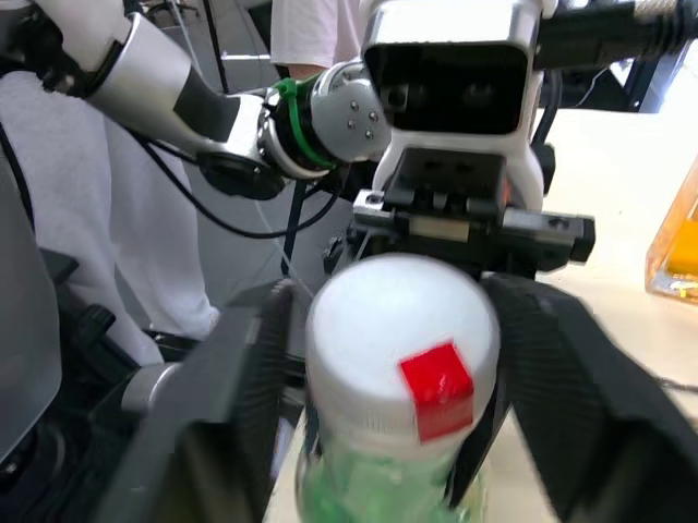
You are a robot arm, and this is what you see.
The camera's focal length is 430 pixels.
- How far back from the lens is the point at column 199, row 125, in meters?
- Looks like 0.292 m.
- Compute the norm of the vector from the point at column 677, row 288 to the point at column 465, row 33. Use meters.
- Around 0.329 m, point to point.
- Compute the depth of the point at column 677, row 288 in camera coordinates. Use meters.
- I'd say 0.326 m.
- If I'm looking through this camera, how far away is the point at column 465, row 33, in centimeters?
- The camera is 9.9 cm from the point at column 465, row 33.
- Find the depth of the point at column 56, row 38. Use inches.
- Looks like 8.8 in.
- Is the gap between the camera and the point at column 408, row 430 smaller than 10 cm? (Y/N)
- Y
